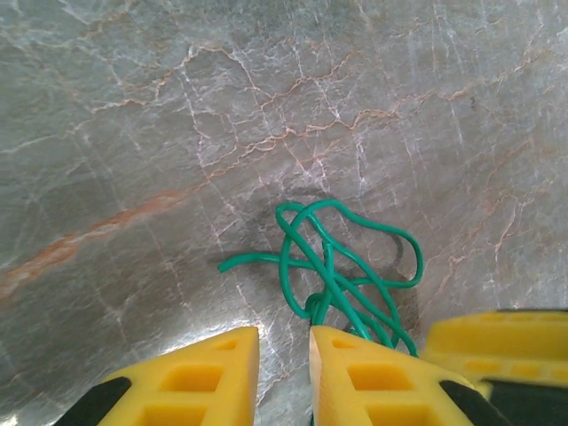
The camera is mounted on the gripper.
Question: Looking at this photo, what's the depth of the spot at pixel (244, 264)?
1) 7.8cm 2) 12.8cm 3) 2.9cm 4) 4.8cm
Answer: 2

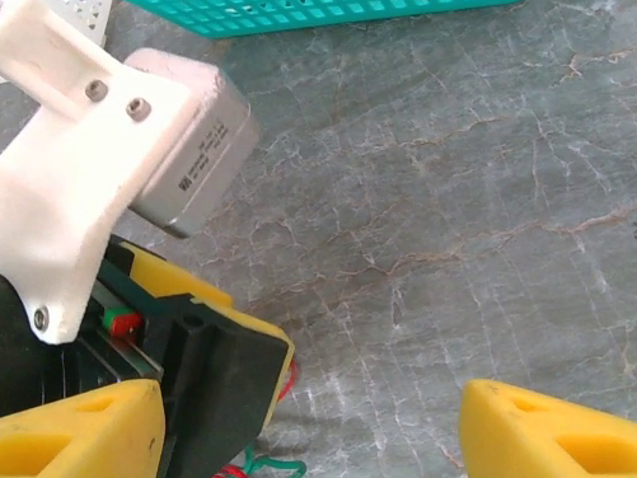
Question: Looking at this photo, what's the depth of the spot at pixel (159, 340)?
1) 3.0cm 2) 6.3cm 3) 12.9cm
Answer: 3

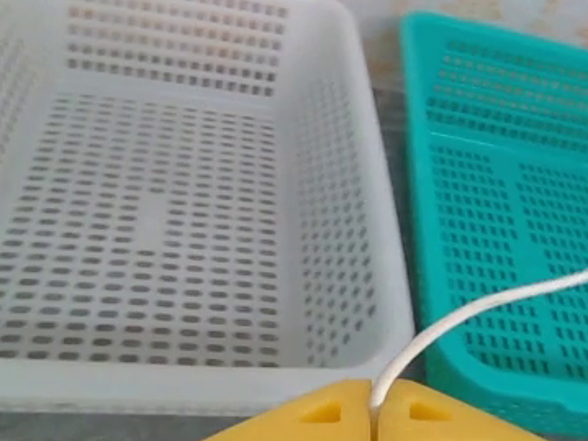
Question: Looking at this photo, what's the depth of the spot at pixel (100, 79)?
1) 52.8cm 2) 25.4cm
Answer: 1

